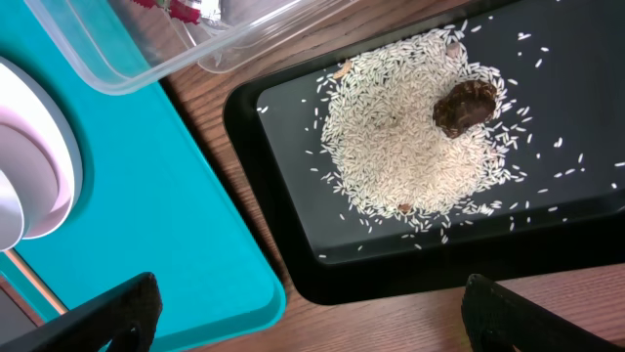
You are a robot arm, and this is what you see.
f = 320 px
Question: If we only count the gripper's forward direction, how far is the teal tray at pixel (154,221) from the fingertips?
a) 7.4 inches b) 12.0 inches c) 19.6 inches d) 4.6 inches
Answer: a) 7.4 inches

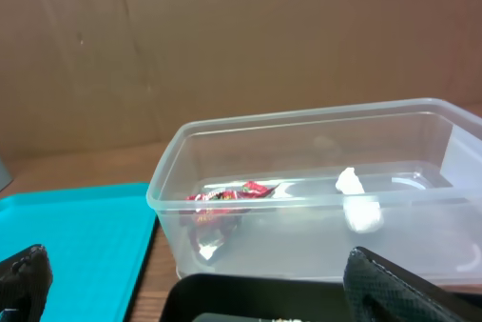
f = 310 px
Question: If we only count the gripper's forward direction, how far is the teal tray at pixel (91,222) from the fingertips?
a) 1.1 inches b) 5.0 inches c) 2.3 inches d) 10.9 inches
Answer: d) 10.9 inches

